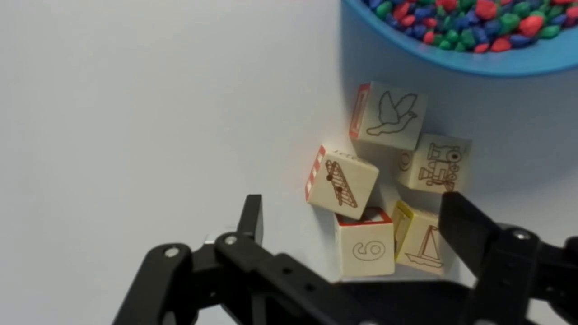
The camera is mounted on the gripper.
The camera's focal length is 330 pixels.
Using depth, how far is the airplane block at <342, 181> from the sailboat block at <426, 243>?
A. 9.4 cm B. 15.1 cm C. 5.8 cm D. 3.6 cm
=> C
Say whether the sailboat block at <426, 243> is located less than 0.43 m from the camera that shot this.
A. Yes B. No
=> A
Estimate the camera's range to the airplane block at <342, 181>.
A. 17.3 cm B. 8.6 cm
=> A
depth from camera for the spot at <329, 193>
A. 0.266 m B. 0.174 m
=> B
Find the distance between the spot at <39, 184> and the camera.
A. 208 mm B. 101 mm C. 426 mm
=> A
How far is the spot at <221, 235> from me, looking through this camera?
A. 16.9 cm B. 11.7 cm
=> B
